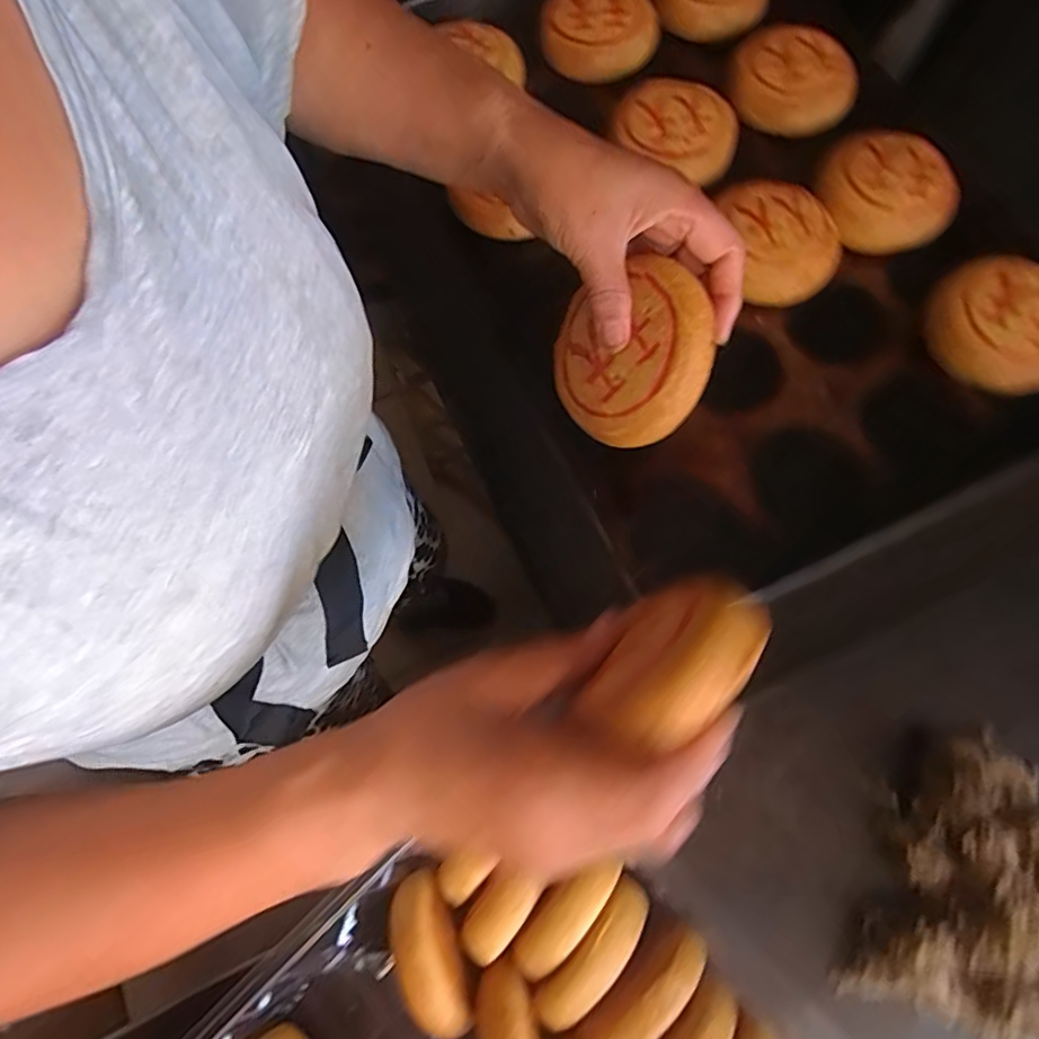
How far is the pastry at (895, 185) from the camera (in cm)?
49.7
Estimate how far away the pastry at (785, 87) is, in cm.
54.1
